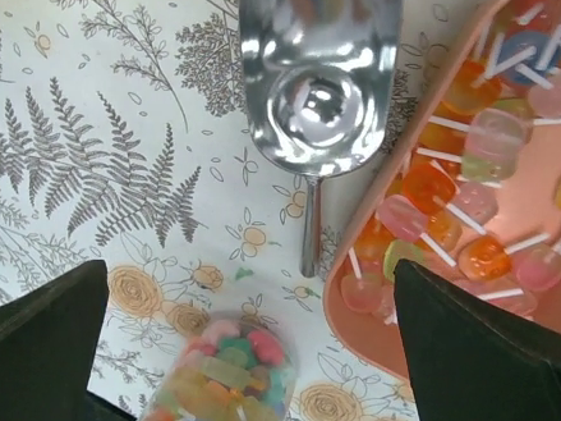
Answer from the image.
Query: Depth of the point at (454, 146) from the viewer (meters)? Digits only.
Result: 0.221
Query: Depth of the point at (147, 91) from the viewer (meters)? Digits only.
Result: 0.262
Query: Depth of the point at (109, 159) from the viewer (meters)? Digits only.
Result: 0.286
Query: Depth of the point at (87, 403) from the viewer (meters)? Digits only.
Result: 0.387
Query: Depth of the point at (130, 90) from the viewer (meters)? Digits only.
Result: 0.264
